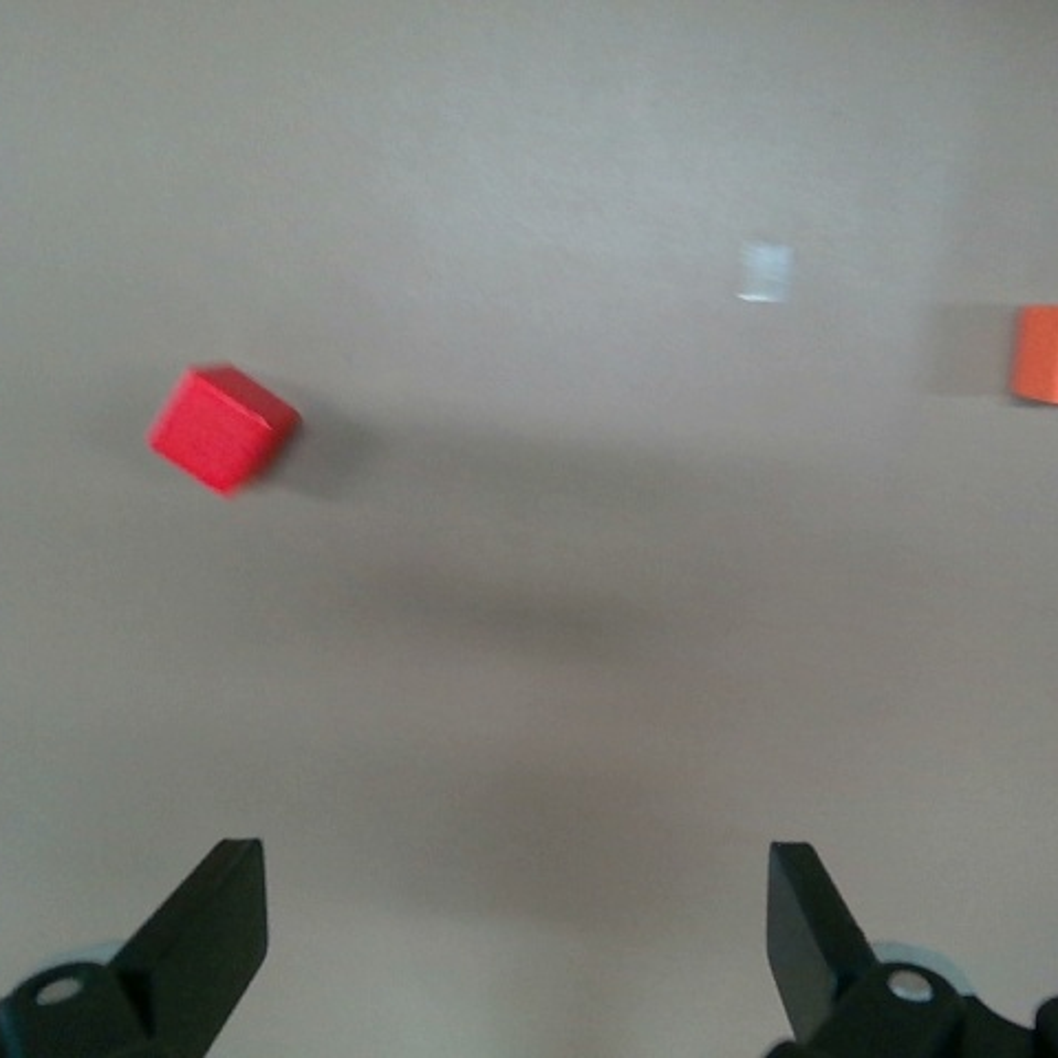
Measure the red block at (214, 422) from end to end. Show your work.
Physical size ≈ 5.8 cm
Edge pixels: (173, 394), (269, 460)
Size in pixels = √((269 - 173)² + (460 - 394)²) = 116 px
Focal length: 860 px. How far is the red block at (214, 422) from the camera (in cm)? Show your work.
Depth = focal length · physical size / size in pixels = 860 · 5.8 / 116 = 43.0 cm
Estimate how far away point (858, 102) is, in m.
0.44
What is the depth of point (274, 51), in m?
0.43
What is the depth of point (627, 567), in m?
0.51
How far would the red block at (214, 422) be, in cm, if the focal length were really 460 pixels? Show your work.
Depth = focal length · physical size / size in pixels = 460 · 5.8 / 116 = 23.0 cm
